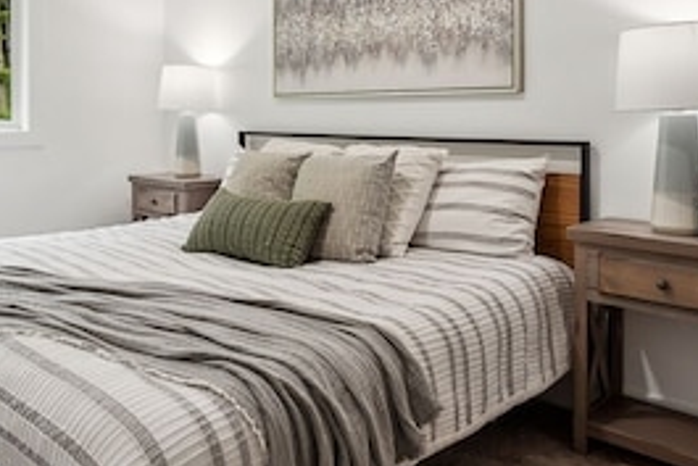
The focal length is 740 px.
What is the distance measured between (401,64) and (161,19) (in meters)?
1.98

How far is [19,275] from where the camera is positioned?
2.20m

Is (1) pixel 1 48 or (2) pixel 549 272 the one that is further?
(1) pixel 1 48

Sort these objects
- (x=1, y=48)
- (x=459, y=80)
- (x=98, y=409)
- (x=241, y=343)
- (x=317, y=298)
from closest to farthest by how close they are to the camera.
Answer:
(x=98, y=409), (x=241, y=343), (x=317, y=298), (x=459, y=80), (x=1, y=48)

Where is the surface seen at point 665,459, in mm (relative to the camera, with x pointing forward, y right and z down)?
(2529, 959, 677)

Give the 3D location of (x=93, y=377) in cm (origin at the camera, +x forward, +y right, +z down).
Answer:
(150, -52, 29)

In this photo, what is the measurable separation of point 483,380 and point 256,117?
240 centimetres

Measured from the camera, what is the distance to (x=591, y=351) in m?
2.77

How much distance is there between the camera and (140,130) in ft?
15.1

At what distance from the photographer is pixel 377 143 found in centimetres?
350

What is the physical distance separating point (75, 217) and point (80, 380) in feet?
10.1

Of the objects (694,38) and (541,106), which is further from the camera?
(541,106)

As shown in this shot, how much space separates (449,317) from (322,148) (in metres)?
1.42

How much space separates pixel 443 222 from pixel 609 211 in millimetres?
609

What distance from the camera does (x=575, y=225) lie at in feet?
9.28

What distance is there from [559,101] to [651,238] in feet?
2.64

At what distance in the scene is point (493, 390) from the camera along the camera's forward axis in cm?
227

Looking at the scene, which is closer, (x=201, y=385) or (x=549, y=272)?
(x=201, y=385)

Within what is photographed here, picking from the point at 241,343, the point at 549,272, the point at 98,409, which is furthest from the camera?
the point at 549,272

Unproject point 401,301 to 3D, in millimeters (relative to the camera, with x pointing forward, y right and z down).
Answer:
(2163, 138, 180)

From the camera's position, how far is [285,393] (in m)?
1.54

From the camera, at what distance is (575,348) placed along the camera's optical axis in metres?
2.66

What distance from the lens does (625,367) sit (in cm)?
296
